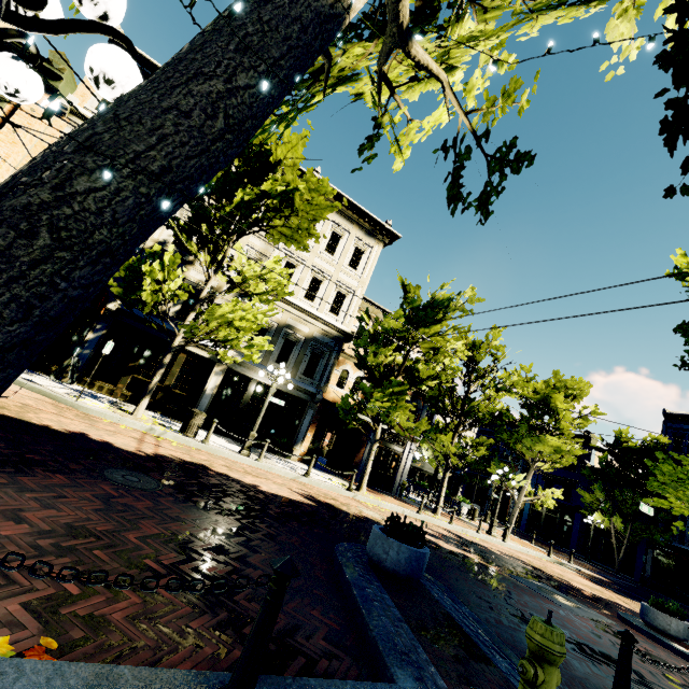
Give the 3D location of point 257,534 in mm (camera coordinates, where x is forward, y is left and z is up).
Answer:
(5594, 1407, -3085)

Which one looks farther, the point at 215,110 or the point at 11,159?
the point at 11,159

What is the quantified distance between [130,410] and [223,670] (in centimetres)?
1239

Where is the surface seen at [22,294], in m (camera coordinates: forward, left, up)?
(0.89, 0.83, 0.13)

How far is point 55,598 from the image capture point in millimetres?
2617

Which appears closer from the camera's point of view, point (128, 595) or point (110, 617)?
point (110, 617)

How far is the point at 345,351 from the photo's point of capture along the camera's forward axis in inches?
759

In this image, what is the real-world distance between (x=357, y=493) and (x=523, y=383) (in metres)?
10.3

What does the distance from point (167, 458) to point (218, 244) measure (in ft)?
31.6

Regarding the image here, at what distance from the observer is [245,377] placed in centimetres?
1664

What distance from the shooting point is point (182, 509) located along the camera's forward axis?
5.40 metres

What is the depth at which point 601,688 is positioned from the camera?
15.9 ft

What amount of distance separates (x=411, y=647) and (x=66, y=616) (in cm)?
319

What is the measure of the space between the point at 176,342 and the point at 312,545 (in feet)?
29.4

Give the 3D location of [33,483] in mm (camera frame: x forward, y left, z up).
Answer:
(4328, 3902, -1752)

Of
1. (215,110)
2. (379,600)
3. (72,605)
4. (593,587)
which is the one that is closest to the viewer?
(215,110)

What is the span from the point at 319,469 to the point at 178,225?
1295 centimetres

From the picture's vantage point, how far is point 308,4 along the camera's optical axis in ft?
4.68

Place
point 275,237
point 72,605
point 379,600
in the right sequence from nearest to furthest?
point 72,605
point 379,600
point 275,237

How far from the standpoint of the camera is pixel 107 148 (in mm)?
1032

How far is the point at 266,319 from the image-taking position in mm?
12008

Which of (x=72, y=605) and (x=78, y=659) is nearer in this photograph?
(x=78, y=659)

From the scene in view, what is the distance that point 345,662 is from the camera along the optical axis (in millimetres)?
3188
